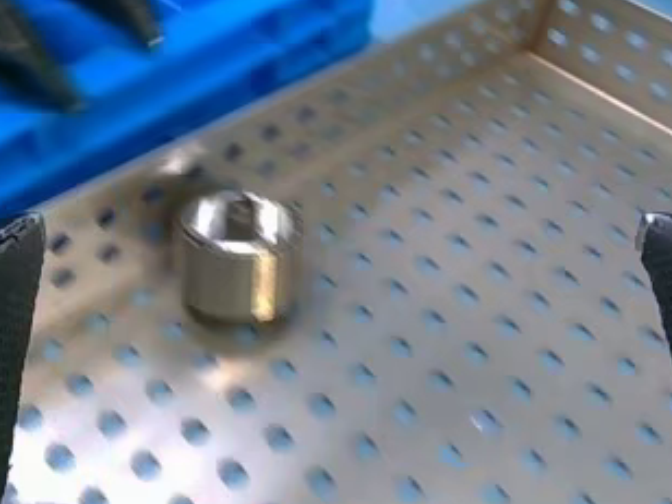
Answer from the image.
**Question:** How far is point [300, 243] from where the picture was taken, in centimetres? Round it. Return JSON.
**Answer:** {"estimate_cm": 24}

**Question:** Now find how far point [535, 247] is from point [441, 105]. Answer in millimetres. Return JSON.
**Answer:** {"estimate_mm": 75}

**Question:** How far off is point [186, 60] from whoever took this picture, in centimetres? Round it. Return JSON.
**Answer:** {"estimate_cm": 25}

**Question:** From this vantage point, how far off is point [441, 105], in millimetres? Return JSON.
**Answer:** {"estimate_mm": 328}

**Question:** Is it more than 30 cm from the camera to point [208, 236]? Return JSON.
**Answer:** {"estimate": false}

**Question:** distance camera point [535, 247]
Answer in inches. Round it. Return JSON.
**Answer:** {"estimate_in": 11}

